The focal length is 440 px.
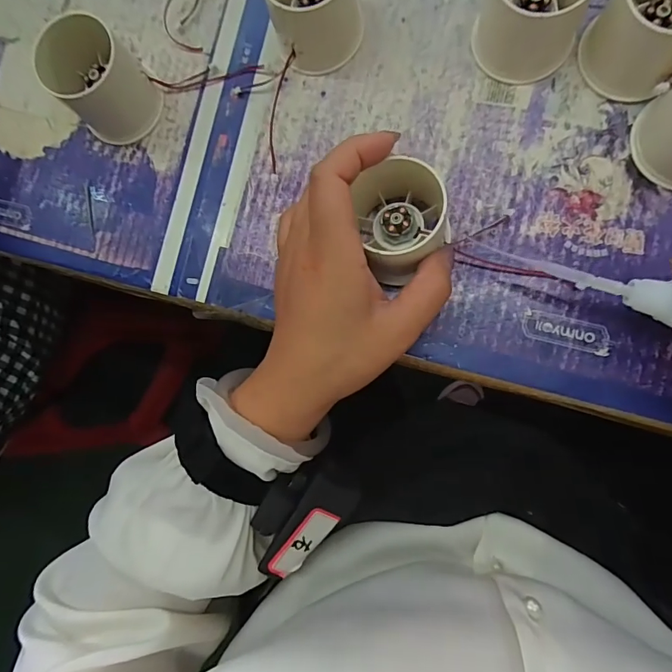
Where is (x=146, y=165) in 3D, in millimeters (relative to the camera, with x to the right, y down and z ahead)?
(-126, -113, 288)

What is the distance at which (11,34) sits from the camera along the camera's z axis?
306mm

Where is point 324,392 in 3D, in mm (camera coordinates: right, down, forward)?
(-6, 28, 218)

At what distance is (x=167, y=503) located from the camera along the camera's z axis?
23.9 centimetres

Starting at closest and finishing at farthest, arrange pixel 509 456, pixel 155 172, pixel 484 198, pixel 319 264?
pixel 319 264
pixel 484 198
pixel 155 172
pixel 509 456

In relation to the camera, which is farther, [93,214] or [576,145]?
[93,214]

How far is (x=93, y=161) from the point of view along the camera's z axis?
0.962 ft

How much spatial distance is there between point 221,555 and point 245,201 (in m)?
0.209

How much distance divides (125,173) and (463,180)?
219 mm

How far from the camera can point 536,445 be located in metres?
0.334

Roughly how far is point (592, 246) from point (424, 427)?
0.586ft

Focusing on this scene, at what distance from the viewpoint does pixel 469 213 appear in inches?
10.27

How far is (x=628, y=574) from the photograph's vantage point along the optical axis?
292 mm

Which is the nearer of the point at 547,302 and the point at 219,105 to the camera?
the point at 547,302

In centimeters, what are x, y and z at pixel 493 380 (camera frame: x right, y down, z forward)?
(9.1, 2.6, 25.7)

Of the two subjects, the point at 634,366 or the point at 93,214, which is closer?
the point at 634,366

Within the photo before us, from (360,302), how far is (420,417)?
0.581 ft

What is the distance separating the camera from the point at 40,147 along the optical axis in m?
0.297

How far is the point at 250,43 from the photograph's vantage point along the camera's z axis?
281mm

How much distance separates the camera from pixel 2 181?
302 millimetres

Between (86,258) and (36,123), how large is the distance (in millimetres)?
102

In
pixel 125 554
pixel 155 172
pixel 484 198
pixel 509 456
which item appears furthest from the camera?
pixel 509 456

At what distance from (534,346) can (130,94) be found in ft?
0.947
